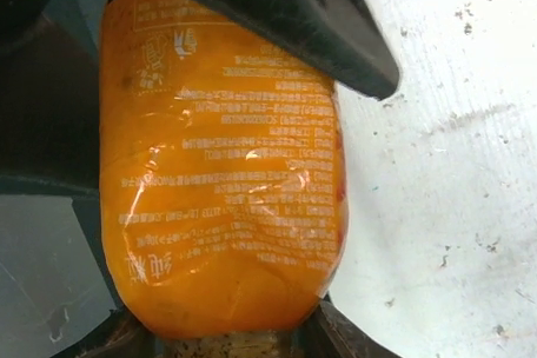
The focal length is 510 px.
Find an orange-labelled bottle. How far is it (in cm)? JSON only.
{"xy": [224, 207], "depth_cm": 10.8}
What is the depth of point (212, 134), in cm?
11.0
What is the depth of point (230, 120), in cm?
11.0
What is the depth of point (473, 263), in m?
0.318
